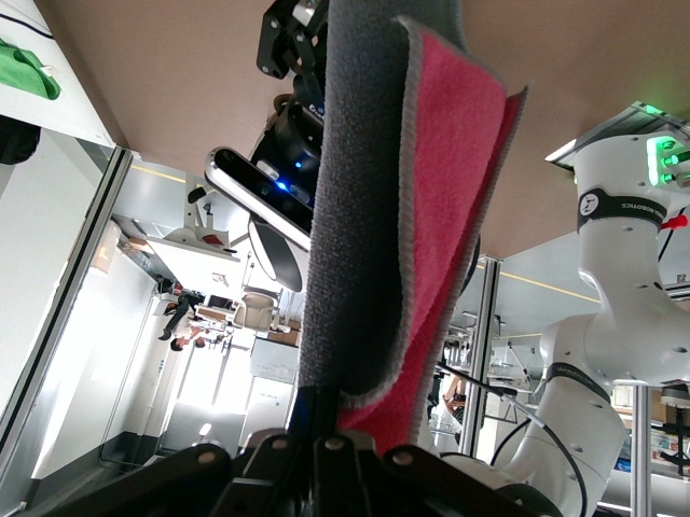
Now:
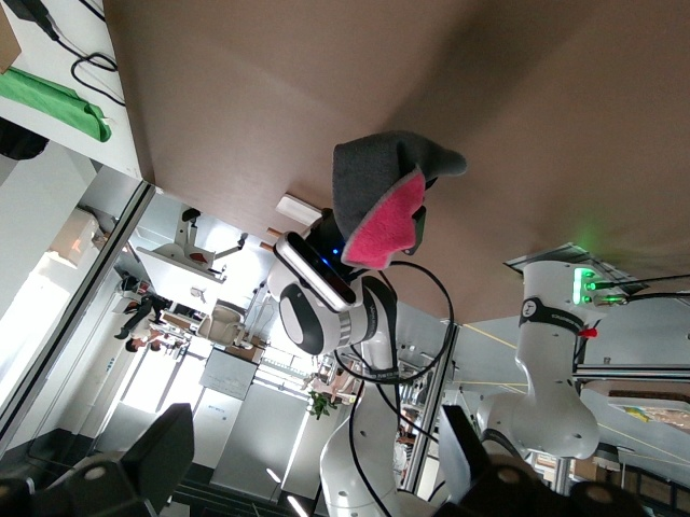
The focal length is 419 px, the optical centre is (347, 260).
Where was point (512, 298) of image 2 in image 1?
[562, 209]
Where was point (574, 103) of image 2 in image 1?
out of view
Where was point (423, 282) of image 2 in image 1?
hidden
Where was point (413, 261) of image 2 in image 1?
hidden
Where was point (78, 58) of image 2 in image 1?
out of view
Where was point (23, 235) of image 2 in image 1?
[39, 245]
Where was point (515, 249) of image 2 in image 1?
[561, 133]
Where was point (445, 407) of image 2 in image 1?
on the gripper
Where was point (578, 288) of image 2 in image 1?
[654, 164]
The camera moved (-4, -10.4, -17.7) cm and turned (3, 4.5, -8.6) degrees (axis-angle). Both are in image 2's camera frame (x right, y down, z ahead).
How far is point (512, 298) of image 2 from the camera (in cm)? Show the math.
Same point in image 1: (562, 209)
Lens distortion: small
Without the rotation = (562, 209) rotated by (-3, -4.5, 8.6) degrees = (525, 261)
Shift in y = 261 − 298 = -37 px
Pixels from centre = 261 − 260 = 1 px
Depth = (focal length × move down − pixels from centre × move ahead) / shift = (419 × (-10.4) − 1 × (-17.7)) / (-37) = (-4357.6 − (-17.7)) / (-37) = -4339.9 / (-37) = 117.3 cm
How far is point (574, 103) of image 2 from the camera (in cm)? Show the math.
Same point in image 1: out of view, so can't triangulate
Estimated depth ≈ 53.6 cm
